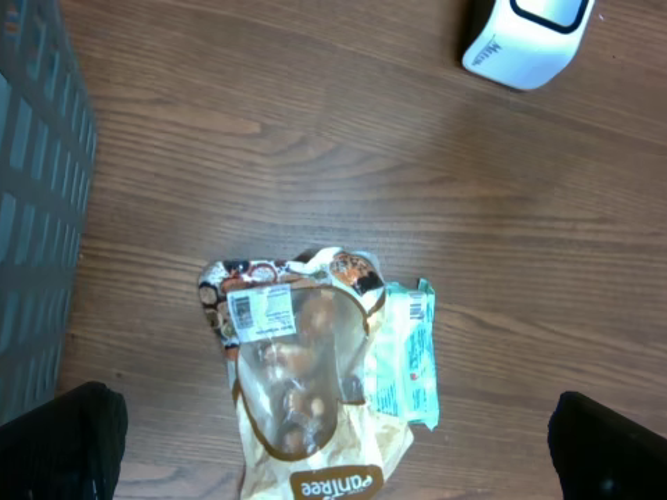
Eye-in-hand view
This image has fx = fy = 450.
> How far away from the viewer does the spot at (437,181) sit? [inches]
16.5 inches
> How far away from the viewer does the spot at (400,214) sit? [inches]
16.1 inches
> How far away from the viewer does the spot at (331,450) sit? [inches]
14.0 inches
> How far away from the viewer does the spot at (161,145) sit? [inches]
14.2 inches
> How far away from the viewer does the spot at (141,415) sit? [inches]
13.5 inches
